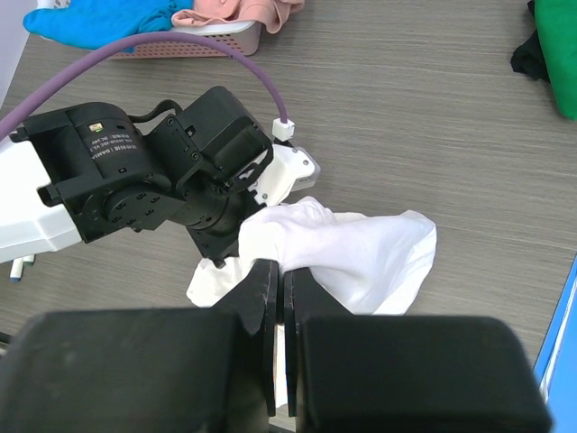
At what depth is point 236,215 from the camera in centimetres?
35.4

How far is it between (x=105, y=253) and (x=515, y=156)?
58.3 cm

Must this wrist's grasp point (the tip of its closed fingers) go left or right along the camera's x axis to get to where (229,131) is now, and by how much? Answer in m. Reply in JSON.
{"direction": "left", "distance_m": 0.042}

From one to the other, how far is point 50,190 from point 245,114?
5.39 inches

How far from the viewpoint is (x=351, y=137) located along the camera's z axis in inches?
19.24

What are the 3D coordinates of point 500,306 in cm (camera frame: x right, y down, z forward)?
(24.8, 10.6, 41.1)

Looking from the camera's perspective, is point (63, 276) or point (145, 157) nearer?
point (145, 157)

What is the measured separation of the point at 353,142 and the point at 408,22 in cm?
19.9

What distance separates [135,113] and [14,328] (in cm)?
37.9

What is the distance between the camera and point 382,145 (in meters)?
0.48

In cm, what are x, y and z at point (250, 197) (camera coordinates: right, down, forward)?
(-4.1, -2.0, 36.8)

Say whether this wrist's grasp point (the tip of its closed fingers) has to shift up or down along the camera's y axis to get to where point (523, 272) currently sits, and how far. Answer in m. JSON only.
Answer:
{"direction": "down", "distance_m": 0.049}

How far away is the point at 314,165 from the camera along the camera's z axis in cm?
37.8

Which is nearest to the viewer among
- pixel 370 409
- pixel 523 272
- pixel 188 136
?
pixel 370 409

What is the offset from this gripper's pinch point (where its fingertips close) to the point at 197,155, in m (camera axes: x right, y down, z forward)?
(-0.065, -0.063, 0.111)

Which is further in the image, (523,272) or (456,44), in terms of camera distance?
(456,44)

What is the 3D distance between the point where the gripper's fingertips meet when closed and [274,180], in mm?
222

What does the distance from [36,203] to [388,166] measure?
15.44 inches

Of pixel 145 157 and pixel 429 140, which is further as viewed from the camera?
pixel 429 140

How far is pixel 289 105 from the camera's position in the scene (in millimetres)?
517

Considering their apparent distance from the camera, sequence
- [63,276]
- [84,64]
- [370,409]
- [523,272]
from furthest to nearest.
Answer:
1. [63,276]
2. [523,272]
3. [84,64]
4. [370,409]

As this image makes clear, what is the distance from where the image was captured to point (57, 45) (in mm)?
630

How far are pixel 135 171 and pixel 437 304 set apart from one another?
1.211 feet

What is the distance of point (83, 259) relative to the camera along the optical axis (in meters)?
0.53

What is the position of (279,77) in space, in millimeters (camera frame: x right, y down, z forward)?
(-16, -209, 530)

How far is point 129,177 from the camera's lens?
0.701 feet

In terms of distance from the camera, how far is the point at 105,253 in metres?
0.53
